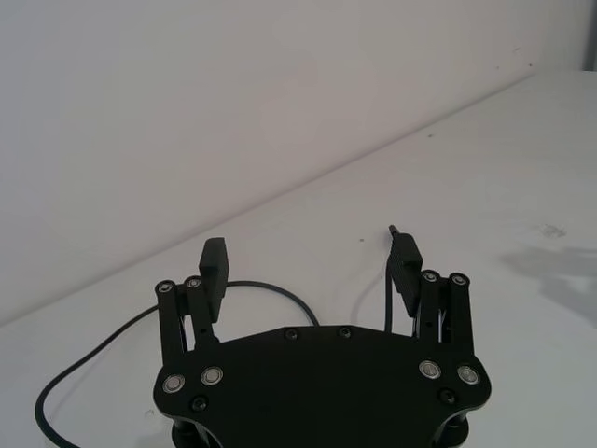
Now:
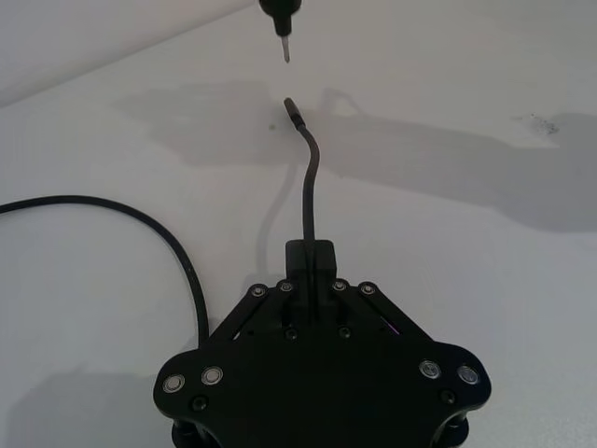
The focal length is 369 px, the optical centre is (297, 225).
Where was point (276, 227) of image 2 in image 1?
[360, 302]
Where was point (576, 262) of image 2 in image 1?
[575, 324]
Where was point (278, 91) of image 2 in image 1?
[361, 221]
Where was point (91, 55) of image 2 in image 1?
[245, 207]
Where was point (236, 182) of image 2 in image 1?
[335, 278]
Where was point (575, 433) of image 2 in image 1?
[557, 425]
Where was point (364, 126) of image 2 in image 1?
[419, 240]
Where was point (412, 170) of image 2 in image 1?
[452, 267]
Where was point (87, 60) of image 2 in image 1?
[242, 210]
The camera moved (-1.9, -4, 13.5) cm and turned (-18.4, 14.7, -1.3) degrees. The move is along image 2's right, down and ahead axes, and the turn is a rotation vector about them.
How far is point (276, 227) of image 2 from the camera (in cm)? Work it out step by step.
In image 1: (360, 302)
Lens distortion: small
With the camera's turn undone = (360, 302) rotated by (18.4, -14.7, 1.3) degrees = (263, 182)
Disparity in y = 182 − 227 = -45 px
Pixels from centre = 182 − 225 = -43 px
Depth = (focal length × move down − pixels from centre × move ahead) / disparity = (369 × (-4) − (-43) × 13.5) / (-45) = (-1476 − (-580.5)) / (-45) = -895.5 / (-45) = 19.9 cm
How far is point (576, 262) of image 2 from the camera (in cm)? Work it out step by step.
In image 1: (575, 324)
Lens distortion: small
With the camera's turn undone = (575, 324) rotated by (18.4, -14.7, 1.3) degrees = (442, 202)
Disparity in x = 442 − 576 = -134 px
Pixels from centre = 442 − 297 = 145 px
Depth = (focal length × move right − pixels from centre × move ahead) / disparity = (369 × (-1.9) − 145 × 13.5) / (-134) = (-701.1 − 1957.5) / (-134) = -2658.6 / (-134) = 19.8 cm
